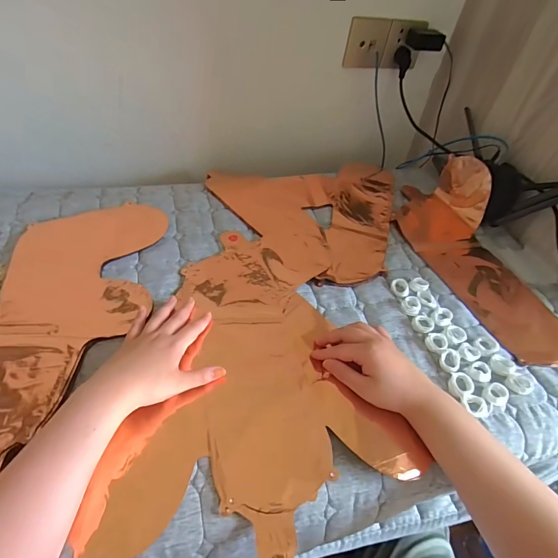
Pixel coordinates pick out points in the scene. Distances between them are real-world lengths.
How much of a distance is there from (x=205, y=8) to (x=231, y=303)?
612 millimetres

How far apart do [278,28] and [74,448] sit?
2.681ft

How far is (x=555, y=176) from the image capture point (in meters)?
0.608

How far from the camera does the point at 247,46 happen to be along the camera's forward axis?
77.0 cm

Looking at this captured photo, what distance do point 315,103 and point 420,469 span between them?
2.414 ft

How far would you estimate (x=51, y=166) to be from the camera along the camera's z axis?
28.68 inches

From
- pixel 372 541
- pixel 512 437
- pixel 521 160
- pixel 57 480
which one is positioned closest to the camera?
pixel 57 480

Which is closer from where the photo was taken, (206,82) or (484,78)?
(484,78)

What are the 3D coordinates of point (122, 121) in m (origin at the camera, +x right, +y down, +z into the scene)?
(-0.329, -0.331, 0.762)

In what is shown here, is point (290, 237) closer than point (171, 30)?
Yes

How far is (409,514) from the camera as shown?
1.791 feet

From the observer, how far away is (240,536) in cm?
36.6

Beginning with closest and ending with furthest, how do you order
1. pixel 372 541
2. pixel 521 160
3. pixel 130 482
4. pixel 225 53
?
pixel 130 482
pixel 372 541
pixel 521 160
pixel 225 53

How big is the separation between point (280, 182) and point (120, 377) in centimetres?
51.0

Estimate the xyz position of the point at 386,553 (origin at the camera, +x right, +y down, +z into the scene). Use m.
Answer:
(0.163, 0.418, 0.553)

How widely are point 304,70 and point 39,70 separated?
512 millimetres

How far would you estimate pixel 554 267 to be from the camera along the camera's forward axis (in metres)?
0.616

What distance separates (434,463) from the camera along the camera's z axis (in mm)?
415

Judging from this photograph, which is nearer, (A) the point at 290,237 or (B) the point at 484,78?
(A) the point at 290,237

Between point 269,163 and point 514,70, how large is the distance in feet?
1.672

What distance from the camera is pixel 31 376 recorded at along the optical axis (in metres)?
0.432

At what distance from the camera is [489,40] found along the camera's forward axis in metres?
0.683

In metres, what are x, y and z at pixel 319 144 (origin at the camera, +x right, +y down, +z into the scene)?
(0.095, -0.318, 0.856)
